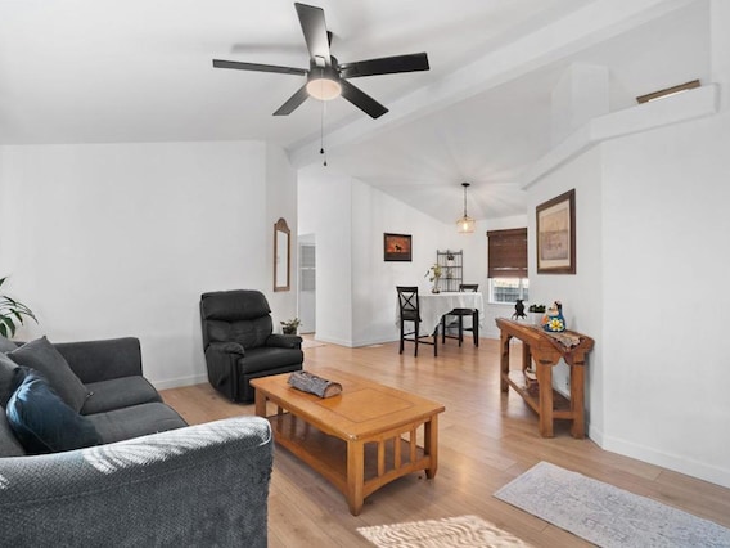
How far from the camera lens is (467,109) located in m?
3.98

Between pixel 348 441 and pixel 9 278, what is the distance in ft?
11.9

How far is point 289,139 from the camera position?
16.2 ft

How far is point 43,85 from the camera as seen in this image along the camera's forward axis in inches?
113

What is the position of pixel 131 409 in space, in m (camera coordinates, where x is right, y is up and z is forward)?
(-1.30, -0.76, 2.24)

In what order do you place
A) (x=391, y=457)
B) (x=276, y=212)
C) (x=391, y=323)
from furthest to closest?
(x=391, y=323) → (x=276, y=212) → (x=391, y=457)

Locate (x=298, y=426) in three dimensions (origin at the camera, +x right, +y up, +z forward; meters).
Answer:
(-0.47, -1.07, 2.83)

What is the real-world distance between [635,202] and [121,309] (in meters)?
4.53

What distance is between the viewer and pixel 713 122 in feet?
7.73

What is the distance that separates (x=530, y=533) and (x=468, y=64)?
10.7ft

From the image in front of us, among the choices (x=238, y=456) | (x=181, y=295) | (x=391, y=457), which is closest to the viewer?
(x=238, y=456)

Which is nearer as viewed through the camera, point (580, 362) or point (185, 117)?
point (580, 362)

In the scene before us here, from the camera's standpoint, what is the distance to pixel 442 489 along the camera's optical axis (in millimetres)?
2278

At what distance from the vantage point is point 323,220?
7144 mm

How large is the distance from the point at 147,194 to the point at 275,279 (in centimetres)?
172

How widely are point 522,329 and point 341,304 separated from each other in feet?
12.8

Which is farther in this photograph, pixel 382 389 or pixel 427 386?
pixel 427 386

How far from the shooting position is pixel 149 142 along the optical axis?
418cm

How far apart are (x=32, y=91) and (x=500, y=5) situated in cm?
332

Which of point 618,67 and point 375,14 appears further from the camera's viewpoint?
point 618,67

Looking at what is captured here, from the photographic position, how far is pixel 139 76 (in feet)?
9.77

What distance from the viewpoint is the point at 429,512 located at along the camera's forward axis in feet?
6.73

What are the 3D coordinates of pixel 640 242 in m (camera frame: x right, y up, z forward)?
(1.78, 0.20, 2.63)
